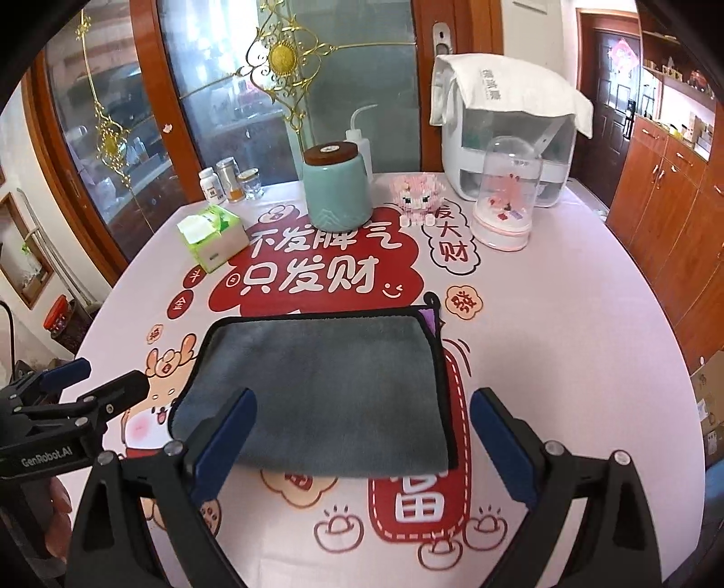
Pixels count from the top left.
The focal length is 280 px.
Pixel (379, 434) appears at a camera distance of 23 cm.
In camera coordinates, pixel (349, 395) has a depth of 27 cm.
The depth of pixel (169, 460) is 6 cm.
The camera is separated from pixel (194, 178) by 63 cm.
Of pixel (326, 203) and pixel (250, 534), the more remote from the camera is pixel (326, 203).
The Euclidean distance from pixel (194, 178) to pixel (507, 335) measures 85 cm.
